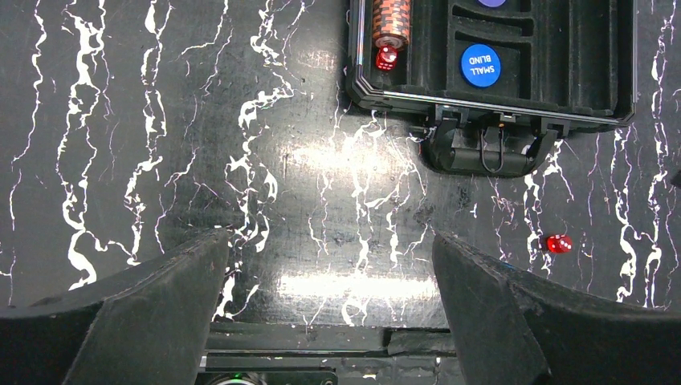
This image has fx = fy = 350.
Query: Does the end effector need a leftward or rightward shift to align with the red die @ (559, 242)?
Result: right
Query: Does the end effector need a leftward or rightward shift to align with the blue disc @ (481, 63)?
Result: right
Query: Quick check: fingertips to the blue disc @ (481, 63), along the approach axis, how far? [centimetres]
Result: 27.7 cm
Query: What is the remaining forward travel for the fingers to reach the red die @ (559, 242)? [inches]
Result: 5.0 in
